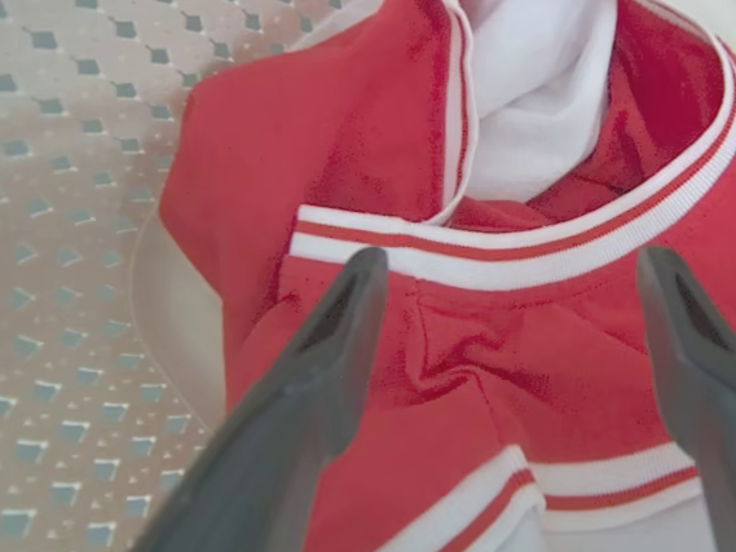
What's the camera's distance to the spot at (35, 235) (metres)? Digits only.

0.194

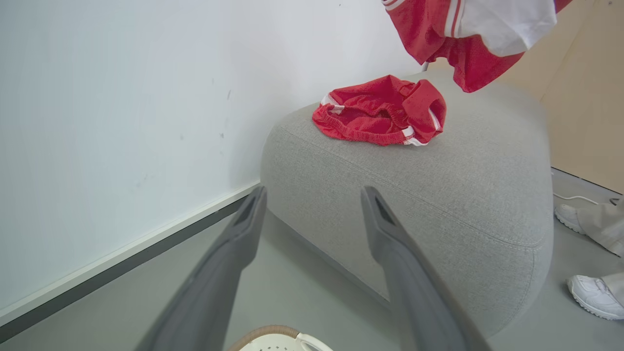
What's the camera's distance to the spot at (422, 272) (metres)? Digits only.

0.074

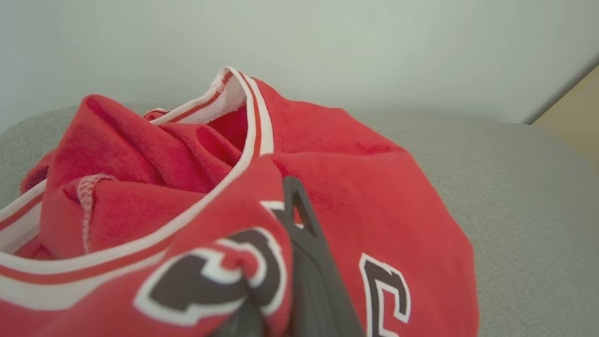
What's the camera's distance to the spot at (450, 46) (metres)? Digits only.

0.526

